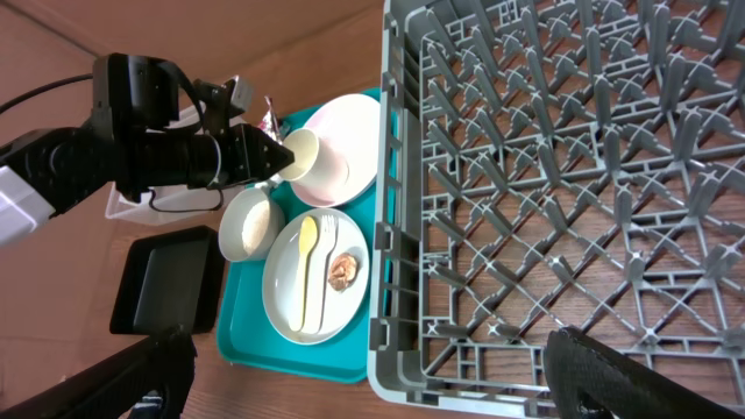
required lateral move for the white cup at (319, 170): Left
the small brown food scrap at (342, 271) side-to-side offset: 37 mm to the left
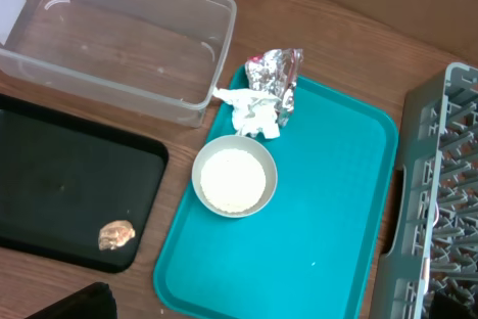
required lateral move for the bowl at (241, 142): Left
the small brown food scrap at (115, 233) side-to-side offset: 211 mm to the left
